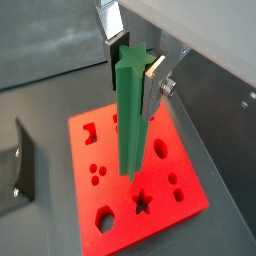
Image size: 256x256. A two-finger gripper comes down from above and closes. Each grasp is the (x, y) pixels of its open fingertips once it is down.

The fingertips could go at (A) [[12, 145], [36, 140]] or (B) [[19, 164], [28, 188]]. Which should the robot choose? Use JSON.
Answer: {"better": "A", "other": "slips"}

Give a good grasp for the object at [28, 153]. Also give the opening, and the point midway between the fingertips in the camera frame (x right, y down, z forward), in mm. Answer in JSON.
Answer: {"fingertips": [[16, 166], [36, 156]], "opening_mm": 43, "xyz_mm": [-215, 56, 339]}

